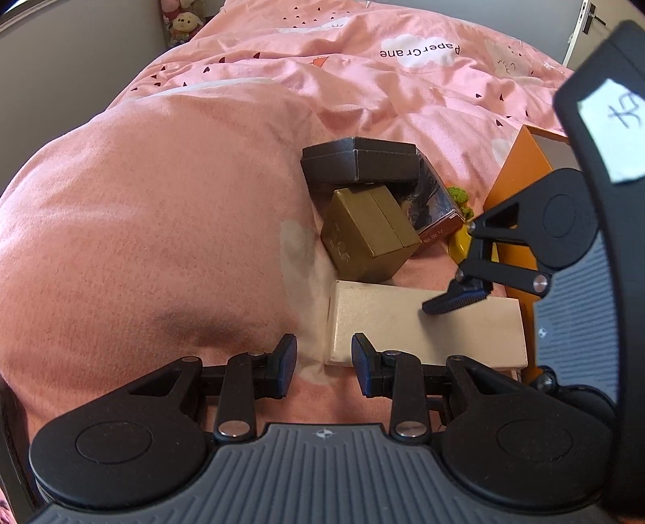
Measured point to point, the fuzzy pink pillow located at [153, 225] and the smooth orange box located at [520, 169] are 27.7 cm apart.
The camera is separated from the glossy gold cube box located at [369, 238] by 19.3 cm.
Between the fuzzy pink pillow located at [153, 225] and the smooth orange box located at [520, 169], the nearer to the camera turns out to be the fuzzy pink pillow.
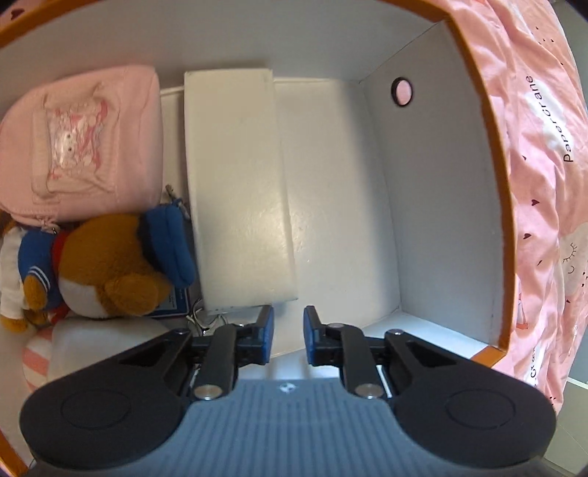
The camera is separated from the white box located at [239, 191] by 15.6 cm.
